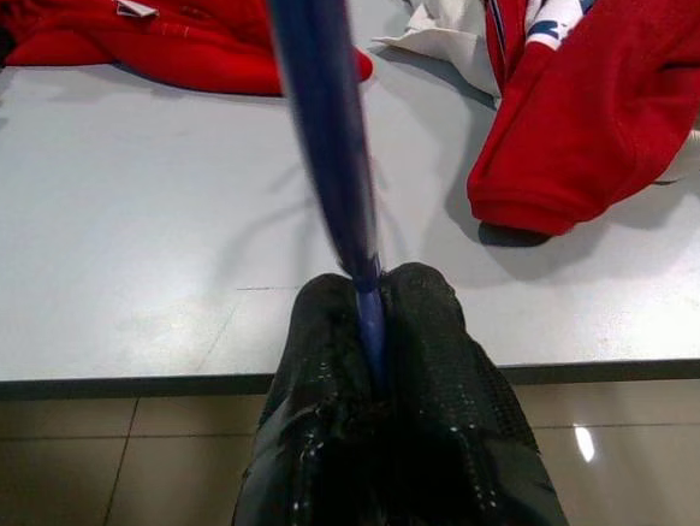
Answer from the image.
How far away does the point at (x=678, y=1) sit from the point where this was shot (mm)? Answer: approx. 241mm
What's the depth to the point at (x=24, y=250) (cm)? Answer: approx. 21.8cm
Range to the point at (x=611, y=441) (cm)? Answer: approx. 87.4cm
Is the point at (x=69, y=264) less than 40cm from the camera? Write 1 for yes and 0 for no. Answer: 1
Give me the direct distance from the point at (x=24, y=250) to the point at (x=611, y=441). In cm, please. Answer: approx. 95.9cm
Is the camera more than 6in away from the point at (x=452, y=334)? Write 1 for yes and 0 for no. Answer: 0
